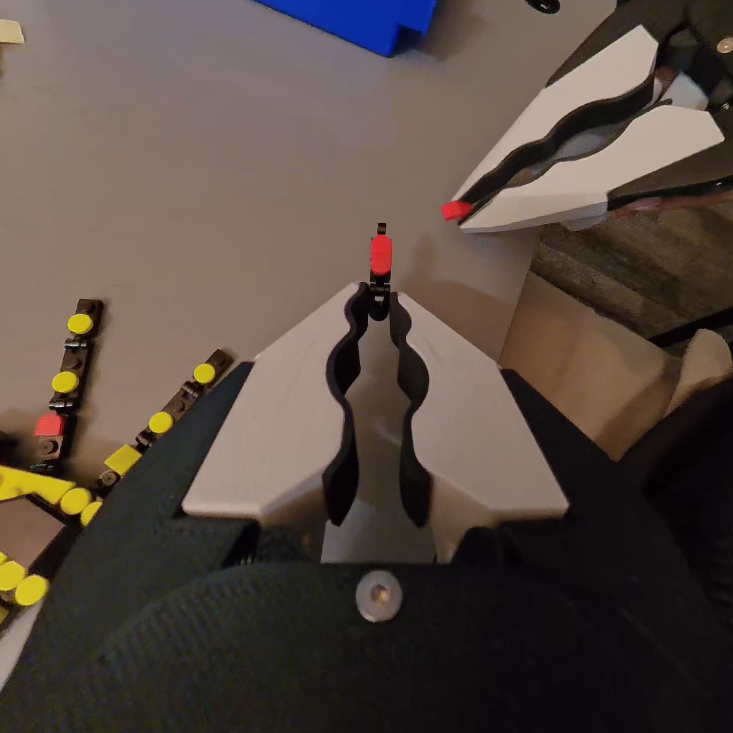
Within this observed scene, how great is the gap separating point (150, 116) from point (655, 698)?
0.891 feet

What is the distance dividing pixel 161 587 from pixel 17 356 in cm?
15.7

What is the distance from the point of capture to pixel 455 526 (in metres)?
0.073

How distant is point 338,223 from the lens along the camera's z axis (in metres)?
0.205

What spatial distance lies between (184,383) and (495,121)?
248 mm

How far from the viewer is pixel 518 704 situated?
0.045 m

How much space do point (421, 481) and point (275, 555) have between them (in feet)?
0.089

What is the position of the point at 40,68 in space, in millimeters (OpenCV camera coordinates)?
(-167, -154, 196)

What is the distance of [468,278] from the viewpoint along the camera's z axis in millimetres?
210

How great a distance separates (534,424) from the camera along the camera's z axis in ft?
0.261

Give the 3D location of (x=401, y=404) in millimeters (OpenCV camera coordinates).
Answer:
(17, 16, 187)

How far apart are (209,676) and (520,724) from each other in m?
0.034

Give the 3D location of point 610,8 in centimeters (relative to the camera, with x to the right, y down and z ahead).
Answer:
(21.6, -31.7, 30.3)

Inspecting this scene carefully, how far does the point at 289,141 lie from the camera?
212 mm

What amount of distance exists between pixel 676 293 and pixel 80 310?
146.7 cm

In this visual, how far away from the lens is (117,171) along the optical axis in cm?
19.0

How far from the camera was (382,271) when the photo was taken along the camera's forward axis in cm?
14.3

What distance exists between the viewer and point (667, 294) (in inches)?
44.61
